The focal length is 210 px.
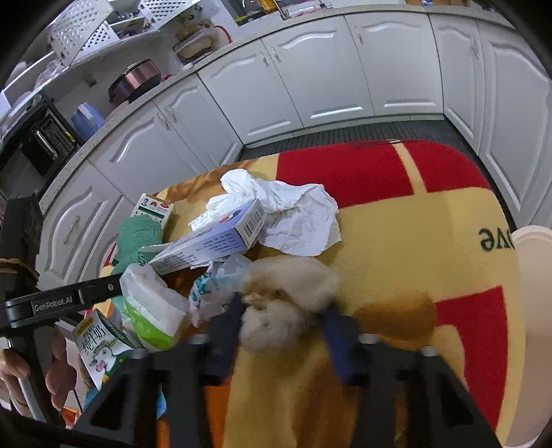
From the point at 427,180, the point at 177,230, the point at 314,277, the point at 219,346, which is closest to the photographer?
the point at 219,346

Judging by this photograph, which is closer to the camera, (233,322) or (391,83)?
(233,322)

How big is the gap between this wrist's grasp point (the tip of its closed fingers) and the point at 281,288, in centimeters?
2.5

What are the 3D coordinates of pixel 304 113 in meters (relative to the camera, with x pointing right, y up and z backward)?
(0.160, 0.809, -1.118)

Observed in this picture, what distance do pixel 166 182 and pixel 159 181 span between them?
0.116 feet

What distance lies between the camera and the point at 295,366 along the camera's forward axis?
112 millimetres

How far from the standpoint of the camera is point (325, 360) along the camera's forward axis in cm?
10.7

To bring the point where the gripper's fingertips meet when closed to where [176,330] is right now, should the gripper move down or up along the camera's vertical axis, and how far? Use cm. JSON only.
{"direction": "down", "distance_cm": 2.2}

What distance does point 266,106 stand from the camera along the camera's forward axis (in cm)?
111.1

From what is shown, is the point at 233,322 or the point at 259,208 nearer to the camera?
the point at 233,322

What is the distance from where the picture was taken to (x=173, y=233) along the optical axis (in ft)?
0.81

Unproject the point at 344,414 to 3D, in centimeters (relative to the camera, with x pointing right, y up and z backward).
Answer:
(3.6, -9.2, -8.4)

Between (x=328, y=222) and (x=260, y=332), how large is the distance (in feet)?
0.28

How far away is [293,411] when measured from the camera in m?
0.10

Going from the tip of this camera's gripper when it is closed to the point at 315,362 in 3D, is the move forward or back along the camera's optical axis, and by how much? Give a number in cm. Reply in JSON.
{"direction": "back", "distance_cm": 2.0}

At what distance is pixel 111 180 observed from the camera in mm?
579

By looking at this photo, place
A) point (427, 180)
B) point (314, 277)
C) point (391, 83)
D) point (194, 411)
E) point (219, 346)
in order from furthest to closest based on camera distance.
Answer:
point (391, 83)
point (427, 180)
point (314, 277)
point (219, 346)
point (194, 411)

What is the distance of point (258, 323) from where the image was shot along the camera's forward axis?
9.5cm

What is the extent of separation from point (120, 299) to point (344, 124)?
137.0 centimetres

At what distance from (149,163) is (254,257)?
2.823 ft

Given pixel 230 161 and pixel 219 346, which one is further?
pixel 230 161

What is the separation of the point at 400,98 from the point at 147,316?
139.6cm

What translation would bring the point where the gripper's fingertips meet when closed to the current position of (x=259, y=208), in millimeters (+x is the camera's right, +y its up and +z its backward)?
(-15, 64, -27)

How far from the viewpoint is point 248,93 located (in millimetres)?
1044

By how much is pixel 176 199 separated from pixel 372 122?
1247 millimetres

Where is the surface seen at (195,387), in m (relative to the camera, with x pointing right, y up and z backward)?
(-0.026, -0.045, -0.053)

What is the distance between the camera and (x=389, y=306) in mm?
108
